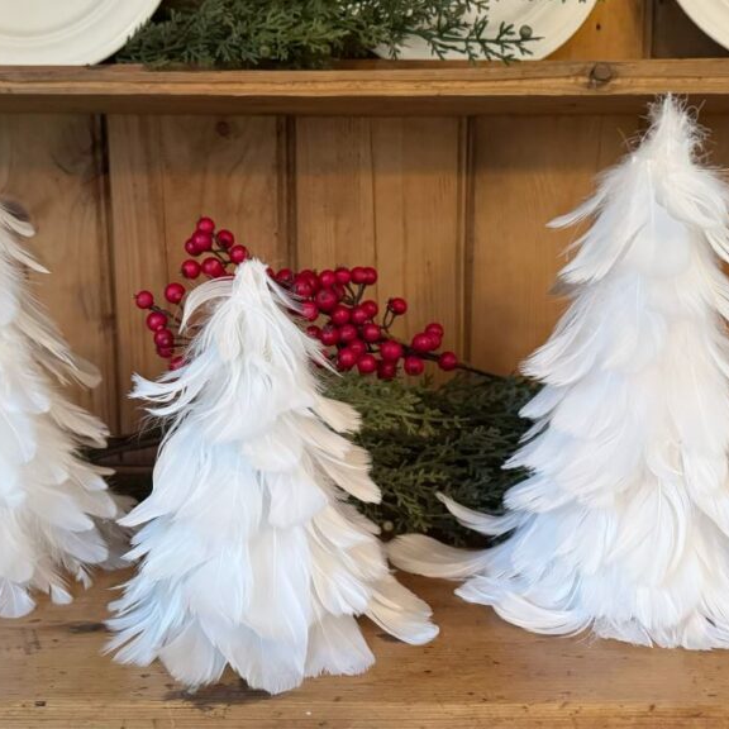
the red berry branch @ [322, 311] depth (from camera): 82.4 cm.
